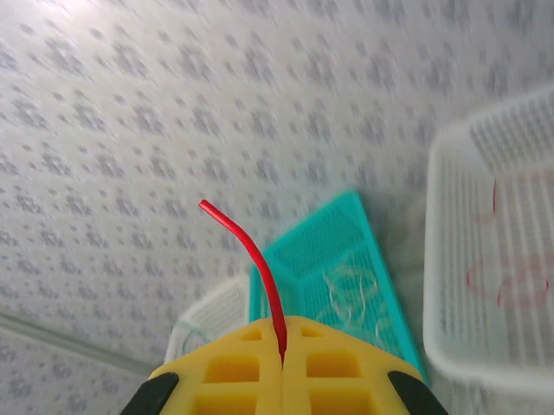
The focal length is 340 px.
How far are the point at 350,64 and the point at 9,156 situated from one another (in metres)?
0.556

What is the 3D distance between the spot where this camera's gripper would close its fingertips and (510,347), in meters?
0.402

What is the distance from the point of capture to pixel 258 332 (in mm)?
82

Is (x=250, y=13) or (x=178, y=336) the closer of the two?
(x=250, y=13)

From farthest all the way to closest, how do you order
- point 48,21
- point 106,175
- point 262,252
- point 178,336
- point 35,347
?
point 35,347 → point 178,336 → point 262,252 → point 106,175 → point 48,21

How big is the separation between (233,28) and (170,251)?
0.441 m

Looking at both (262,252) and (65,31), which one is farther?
(262,252)

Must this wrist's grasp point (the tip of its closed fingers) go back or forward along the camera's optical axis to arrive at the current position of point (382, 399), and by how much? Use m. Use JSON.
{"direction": "back", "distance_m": 0.038}

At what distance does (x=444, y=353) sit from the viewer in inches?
13.14

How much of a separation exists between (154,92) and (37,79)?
0.527 ft

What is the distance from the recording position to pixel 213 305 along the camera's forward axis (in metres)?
0.745

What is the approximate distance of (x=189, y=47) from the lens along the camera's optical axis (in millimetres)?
449

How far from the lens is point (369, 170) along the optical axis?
22.78 inches

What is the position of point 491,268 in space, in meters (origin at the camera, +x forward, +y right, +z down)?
(0.431, 0.274, 0.078)

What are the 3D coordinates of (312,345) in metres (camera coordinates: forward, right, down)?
(0.074, 0.008, 0.030)

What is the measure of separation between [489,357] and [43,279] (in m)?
0.833

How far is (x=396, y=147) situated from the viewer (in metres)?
0.552

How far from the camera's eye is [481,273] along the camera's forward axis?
16.64 inches

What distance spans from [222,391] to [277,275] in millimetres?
621

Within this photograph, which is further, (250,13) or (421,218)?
(421,218)

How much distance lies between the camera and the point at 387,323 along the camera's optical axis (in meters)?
0.505

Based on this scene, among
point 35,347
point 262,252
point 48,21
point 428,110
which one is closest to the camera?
point 48,21

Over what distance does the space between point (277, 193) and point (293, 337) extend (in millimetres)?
529

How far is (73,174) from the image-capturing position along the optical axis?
1.864 ft

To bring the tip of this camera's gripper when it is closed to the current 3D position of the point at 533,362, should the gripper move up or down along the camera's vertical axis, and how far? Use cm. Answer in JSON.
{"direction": "down", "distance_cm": 12.8}

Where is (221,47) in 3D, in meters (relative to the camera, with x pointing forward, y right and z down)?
(0.450, -0.076, -0.215)

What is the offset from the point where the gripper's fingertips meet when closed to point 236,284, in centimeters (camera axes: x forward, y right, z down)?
(61.5, -8.8, 12.6)
